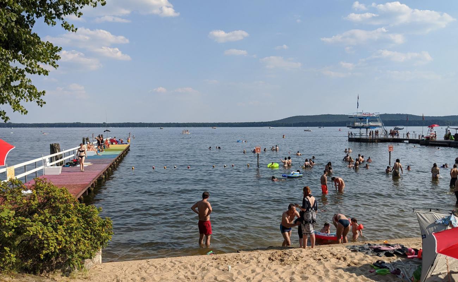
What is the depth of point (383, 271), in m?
7.44
